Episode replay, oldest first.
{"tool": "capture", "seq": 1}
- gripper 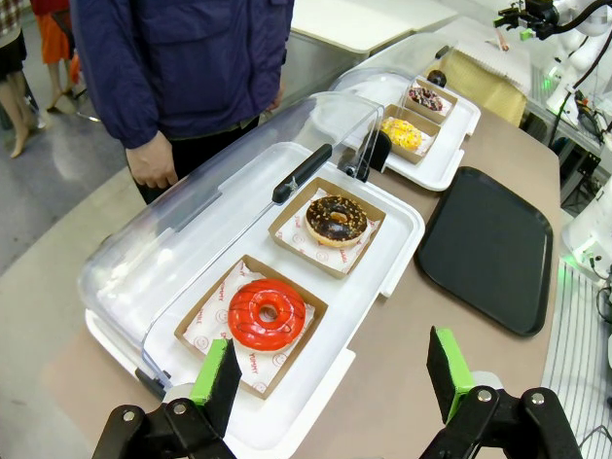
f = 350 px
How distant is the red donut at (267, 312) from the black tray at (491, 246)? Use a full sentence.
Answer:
A string stretched from the black tray at (491, 246) to the red donut at (267, 312) would measure 43.1 centimetres.
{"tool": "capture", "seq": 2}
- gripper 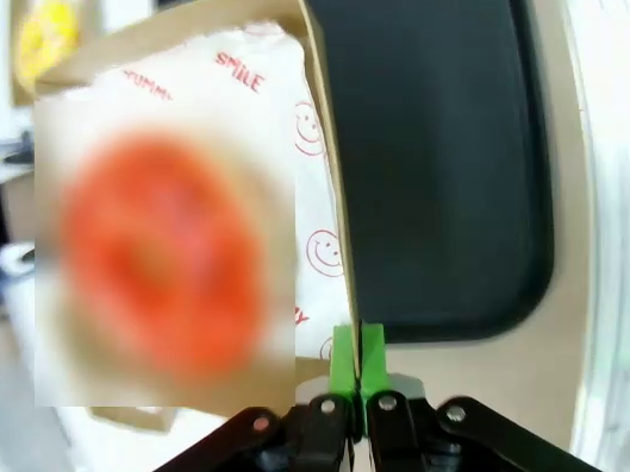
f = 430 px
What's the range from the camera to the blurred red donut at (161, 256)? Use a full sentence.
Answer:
From the lens, the blurred red donut at (161, 256) is about 15.3 centimetres away.
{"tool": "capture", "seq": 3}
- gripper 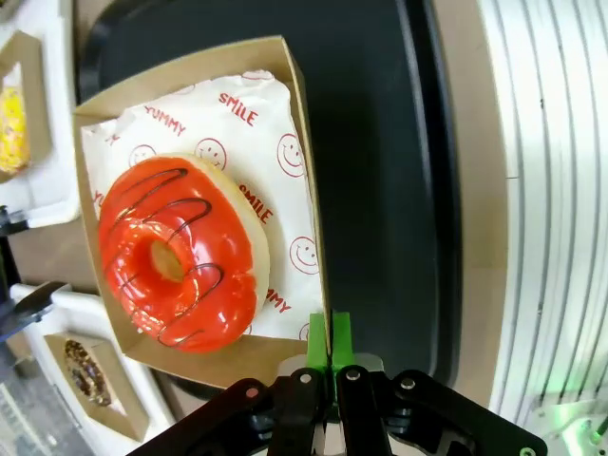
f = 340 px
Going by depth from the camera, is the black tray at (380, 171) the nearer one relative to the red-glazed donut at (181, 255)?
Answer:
No.
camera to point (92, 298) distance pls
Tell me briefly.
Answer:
The depth of point (92, 298) is 27.9 centimetres.
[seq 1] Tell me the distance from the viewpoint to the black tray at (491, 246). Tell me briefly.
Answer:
The depth of the black tray at (491, 246) is 59.1 centimetres.
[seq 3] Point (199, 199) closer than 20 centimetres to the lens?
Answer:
Yes.
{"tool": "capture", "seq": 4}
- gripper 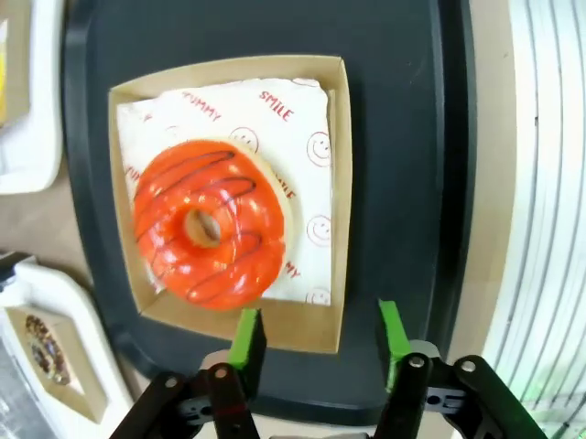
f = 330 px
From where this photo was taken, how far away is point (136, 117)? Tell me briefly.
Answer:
The z-distance from the camera to point (136, 117) is 17.7 centimetres.
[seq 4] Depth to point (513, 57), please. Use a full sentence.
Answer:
From where the picture was taken, point (513, 57) is about 13.1 centimetres away.
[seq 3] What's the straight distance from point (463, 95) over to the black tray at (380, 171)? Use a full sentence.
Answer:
As the crow flies, point (463, 95) to the black tray at (380, 171) is 6.4 centimetres.
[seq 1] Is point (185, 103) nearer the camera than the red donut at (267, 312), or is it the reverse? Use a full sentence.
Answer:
Of point (185, 103) and the red donut at (267, 312), the shallower in depth is the red donut at (267, 312).
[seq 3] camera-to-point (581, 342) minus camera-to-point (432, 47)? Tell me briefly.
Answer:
The extra depth of point (581, 342) over point (432, 47) is 12.4 centimetres.
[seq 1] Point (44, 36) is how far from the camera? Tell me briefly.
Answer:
The scene depth at point (44, 36) is 168.4 centimetres.
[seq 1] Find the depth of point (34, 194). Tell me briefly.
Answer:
In camera coordinates, point (34, 194) has a depth of 159.6 centimetres.
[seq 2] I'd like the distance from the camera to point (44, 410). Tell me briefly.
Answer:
The camera is separated from point (44, 410) by 46.0 centimetres.
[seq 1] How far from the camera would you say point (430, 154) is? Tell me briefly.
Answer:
The z-distance from the camera to point (430, 154) is 72.0 centimetres.
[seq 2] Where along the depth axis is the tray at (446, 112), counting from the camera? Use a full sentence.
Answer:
Judging by eye, the tray at (446, 112) is 26.4 centimetres from the camera.
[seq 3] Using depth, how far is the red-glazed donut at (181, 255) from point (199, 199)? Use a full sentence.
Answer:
The distance from the red-glazed donut at (181, 255) to point (199, 199) is 2.3 centimetres.
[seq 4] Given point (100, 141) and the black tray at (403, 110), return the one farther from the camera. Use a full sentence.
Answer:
Comparing point (100, 141) with the black tray at (403, 110), the object at greater depth is point (100, 141).
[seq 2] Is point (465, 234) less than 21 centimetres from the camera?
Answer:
No.
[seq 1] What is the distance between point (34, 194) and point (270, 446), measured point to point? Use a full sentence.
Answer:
The actual distance between point (34, 194) and point (270, 446) is close to 202.3 centimetres.
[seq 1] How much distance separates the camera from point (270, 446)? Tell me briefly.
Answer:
Point (270, 446) has a depth from the camera of 33.5 centimetres.
